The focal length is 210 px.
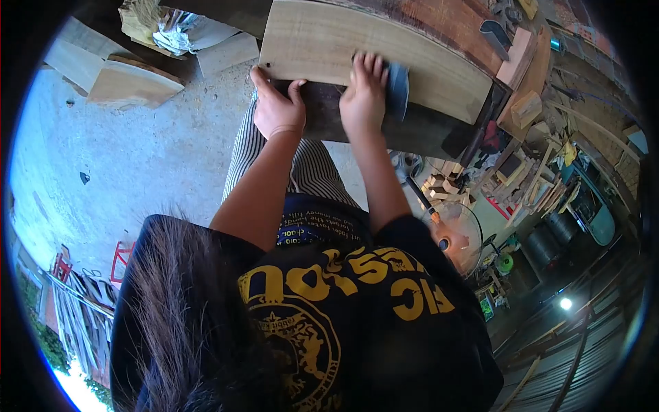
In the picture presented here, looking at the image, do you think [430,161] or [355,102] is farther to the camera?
[430,161]

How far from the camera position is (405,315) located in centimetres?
15.9

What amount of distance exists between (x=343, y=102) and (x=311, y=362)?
1.120ft

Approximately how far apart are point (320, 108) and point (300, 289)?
324 mm

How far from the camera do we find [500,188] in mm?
1214

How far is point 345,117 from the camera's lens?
1.065 ft

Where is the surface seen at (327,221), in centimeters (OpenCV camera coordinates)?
(-0.7, 2.4, 33.3)

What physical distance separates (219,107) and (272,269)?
1119 mm

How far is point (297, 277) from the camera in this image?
0.147m

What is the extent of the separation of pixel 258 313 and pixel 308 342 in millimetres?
35

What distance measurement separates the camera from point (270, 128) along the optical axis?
1.100 ft

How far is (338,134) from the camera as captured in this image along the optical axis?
1.323 ft

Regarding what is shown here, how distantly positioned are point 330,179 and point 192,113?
92.6 cm

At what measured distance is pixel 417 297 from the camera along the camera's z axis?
0.172m

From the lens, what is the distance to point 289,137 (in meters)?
0.313

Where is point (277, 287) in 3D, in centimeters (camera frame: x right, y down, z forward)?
(-3.6, 5.5, 13.3)

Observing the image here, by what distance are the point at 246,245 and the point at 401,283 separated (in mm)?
148

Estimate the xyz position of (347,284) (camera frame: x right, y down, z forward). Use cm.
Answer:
(1.3, 6.3, 16.3)

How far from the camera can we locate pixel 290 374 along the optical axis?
88 millimetres
